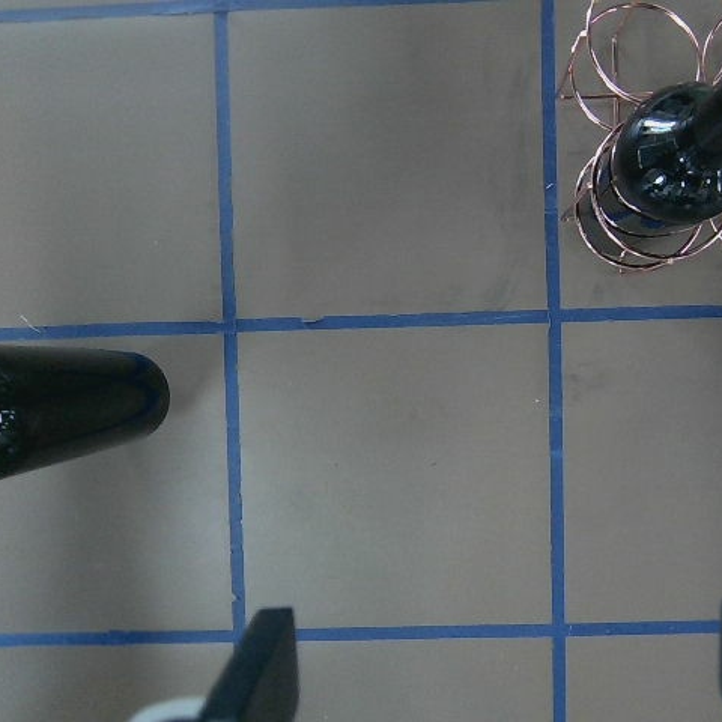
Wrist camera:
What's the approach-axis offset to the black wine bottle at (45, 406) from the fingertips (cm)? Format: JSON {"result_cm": 20.9}
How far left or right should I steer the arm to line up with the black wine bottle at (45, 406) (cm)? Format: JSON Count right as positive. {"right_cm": -22.7}
